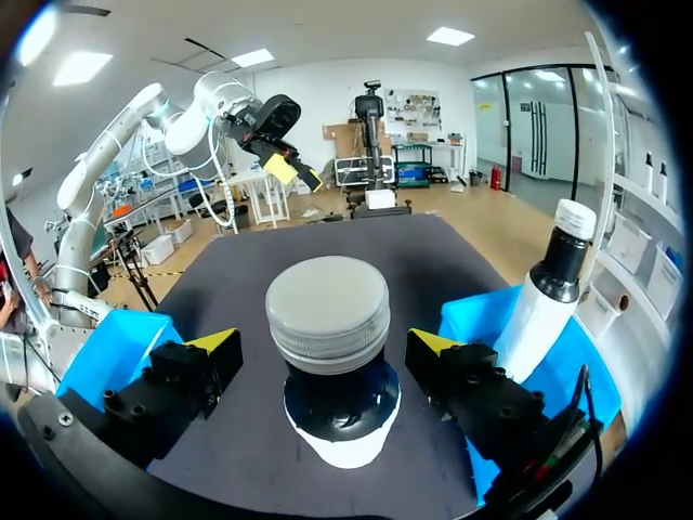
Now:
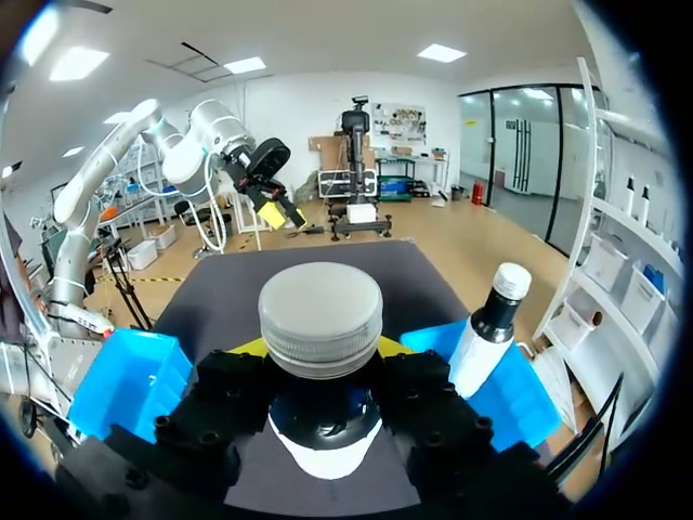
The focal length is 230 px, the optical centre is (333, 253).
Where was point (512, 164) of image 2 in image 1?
[529, 147]
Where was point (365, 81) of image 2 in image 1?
[376, 68]
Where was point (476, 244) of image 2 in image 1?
[498, 228]
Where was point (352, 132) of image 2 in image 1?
[366, 117]
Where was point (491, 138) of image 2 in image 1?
[506, 121]
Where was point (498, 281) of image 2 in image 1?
[562, 217]
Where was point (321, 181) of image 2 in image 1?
[337, 169]
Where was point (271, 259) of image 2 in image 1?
[287, 237]
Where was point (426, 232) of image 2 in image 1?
[446, 217]
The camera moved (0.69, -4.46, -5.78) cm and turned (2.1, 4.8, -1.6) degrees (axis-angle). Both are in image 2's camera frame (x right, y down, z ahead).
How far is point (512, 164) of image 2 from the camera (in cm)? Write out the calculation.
In image 1: (529, 147)
Lens distortion: too large to triangulate
Depth by eye ≈ 270.9 cm
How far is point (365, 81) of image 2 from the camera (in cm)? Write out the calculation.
In image 1: (376, 68)
Lens distortion: too large to triangulate
Depth by eye ≈ 332.3 cm
